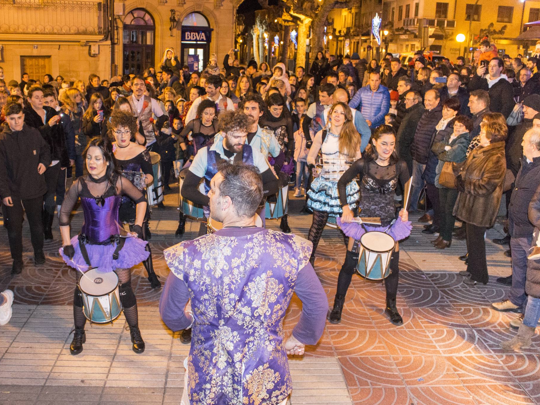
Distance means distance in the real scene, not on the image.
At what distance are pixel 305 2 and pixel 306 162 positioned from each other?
19.2 metres

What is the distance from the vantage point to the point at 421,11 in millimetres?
54408

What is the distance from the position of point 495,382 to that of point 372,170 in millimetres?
2192

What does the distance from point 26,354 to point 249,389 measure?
10.1 ft

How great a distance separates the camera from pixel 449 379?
473cm

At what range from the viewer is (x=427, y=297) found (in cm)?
630

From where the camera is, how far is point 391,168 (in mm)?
5474

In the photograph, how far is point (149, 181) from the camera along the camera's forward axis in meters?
5.79

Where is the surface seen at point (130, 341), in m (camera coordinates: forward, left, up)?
(5.18, 1.30, -1.30)

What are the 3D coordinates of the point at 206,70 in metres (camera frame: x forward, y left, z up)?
(12.57, 1.43, 2.99)

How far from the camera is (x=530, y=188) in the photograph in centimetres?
554

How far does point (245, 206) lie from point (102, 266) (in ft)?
7.81

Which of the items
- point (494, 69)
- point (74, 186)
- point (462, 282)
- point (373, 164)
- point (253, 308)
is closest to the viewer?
point (253, 308)

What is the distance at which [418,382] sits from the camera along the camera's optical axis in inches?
184

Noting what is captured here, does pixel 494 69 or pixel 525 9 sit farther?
pixel 525 9

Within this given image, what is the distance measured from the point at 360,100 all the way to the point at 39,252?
20.1 feet

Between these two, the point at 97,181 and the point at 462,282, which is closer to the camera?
the point at 97,181

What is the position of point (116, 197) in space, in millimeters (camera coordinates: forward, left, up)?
(4709, 1302, 41)

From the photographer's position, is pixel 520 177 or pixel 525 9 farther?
pixel 525 9

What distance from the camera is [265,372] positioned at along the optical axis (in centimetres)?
267

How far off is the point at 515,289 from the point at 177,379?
3.69 meters

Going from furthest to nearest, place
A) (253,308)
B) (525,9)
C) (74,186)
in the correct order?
(525,9), (74,186), (253,308)

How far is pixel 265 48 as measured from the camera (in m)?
36.0
